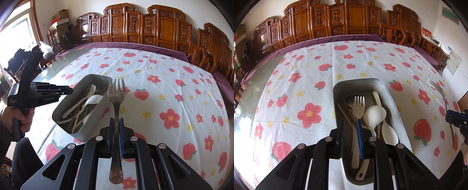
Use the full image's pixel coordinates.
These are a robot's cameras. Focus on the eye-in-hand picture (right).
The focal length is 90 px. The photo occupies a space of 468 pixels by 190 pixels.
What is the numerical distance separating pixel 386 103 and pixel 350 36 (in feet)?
3.328

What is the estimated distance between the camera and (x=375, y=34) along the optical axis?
0.946 m

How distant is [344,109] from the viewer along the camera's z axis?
219 mm

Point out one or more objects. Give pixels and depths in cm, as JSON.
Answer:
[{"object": "metal tray", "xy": [392, 103], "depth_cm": 17.5}]

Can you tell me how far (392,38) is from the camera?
0.726m

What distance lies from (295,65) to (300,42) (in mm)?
848

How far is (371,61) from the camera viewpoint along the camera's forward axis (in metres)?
0.350

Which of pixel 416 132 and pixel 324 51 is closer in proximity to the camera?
pixel 416 132

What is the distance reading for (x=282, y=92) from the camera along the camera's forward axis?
0.251m

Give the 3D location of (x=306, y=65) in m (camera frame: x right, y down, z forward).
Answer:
(-0.189, -0.144, 0.333)

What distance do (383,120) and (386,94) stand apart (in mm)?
61

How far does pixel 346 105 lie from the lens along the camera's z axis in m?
0.222

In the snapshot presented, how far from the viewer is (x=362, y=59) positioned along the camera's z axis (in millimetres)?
359

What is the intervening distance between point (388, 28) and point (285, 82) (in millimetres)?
1094

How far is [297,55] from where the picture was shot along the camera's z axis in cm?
40.0

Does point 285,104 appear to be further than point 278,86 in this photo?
No

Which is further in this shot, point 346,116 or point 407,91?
point 407,91

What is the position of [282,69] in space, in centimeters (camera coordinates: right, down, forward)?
(-34.0, -15.0, 33.4)
